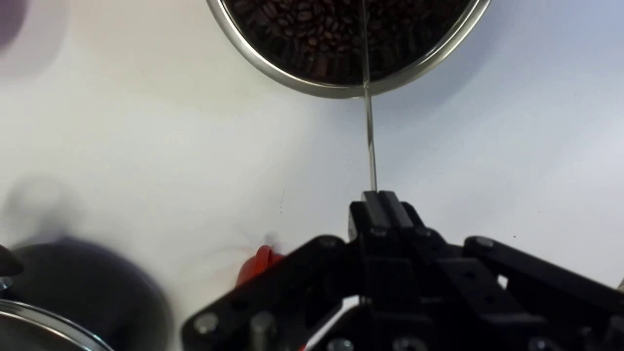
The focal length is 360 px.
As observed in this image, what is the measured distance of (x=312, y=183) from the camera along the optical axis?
1.227 feet

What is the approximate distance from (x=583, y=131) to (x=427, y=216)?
0.165m

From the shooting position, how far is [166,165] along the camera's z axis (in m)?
0.373

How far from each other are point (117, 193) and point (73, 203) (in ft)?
0.177

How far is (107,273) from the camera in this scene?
385mm

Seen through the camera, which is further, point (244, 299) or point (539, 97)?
point (539, 97)

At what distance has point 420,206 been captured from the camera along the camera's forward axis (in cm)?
38.0

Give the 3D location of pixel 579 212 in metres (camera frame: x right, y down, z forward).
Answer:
(0.282, 0.039, 0.377)

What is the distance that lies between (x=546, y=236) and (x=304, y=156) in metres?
0.278

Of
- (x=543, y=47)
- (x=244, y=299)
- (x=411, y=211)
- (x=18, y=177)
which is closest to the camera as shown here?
(x=244, y=299)

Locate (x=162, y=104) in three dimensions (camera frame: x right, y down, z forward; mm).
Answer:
(-146, -69, 349)

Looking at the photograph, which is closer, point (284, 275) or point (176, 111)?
point (284, 275)

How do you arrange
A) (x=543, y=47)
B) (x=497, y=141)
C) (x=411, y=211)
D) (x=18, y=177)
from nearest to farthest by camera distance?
1. (x=411, y=211)
2. (x=543, y=47)
3. (x=497, y=141)
4. (x=18, y=177)

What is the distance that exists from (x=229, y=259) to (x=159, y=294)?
0.346 feet

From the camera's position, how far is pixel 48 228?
1.338 feet

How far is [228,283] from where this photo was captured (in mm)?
432

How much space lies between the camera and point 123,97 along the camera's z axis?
34.8 centimetres

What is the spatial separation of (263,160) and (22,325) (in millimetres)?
253

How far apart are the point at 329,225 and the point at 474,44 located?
0.226m

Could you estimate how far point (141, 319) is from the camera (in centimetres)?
38.1

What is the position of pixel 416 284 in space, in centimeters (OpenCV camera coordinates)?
(2.8, 2.9, 9.5)

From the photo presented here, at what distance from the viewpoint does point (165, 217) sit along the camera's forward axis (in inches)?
15.62

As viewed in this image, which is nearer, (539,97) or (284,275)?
(284,275)
